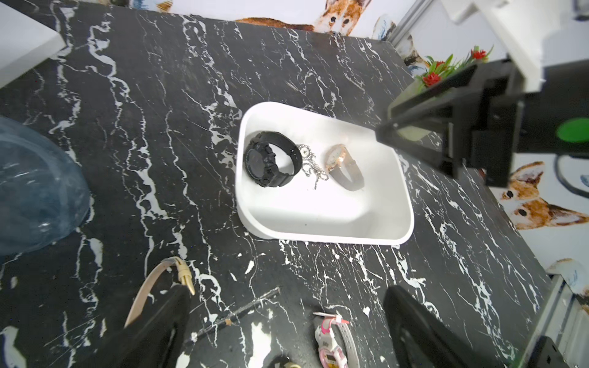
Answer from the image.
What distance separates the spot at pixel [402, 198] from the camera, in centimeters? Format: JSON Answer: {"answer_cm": 29.8}
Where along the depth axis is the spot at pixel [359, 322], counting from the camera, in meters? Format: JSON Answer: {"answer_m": 0.262}
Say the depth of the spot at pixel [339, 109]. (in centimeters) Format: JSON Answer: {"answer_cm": 41.5}
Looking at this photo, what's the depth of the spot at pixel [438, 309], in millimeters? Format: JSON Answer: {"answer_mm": 314}
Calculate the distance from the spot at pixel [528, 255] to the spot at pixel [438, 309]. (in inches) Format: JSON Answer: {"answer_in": 13.4}
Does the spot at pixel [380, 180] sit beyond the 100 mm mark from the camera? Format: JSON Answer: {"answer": true}
